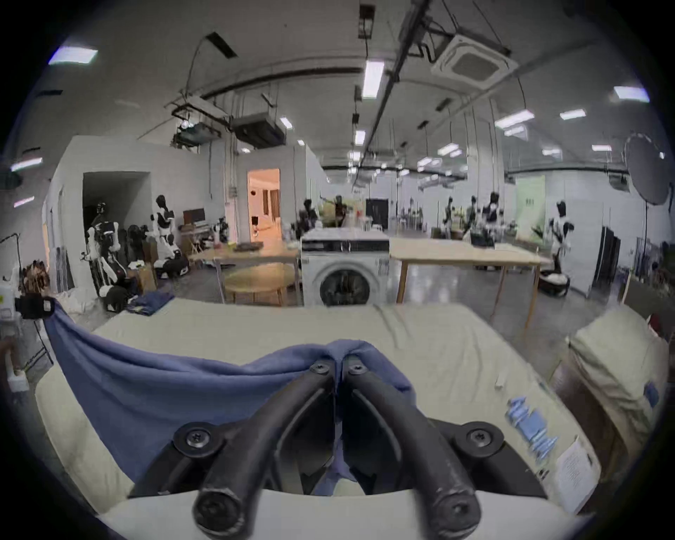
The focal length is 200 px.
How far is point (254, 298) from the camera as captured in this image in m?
2.192

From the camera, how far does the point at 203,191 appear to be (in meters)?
4.846

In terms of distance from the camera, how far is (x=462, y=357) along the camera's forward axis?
1.838ft

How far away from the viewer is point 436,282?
2942mm

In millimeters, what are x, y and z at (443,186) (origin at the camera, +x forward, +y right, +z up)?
(6354, 3945, 3097)

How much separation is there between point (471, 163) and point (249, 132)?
658.6 cm

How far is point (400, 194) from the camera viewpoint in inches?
280.44

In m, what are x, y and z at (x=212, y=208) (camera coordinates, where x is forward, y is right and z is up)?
(5.111, -3.777, 1.872)

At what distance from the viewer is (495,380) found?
1.421 feet

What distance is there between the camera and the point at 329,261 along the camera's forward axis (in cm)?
128.7

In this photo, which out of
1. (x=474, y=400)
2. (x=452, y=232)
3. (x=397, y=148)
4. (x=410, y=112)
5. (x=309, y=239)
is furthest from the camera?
(x=397, y=148)

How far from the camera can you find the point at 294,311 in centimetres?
93.2

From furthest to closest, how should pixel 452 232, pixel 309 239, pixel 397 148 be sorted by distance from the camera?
pixel 397 148 > pixel 452 232 > pixel 309 239

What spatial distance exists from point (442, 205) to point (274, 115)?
7168 mm

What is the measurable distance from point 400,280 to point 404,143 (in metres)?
8.158

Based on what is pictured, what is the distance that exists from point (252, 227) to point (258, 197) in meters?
1.076

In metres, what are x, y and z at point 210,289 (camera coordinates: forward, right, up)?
(2.536, -1.846, -0.282)

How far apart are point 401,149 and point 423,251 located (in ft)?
25.696

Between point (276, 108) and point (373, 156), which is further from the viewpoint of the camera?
point (373, 156)

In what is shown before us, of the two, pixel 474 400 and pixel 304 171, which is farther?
pixel 304 171

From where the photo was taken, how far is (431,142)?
6.596 meters

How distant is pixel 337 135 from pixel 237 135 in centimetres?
453.7
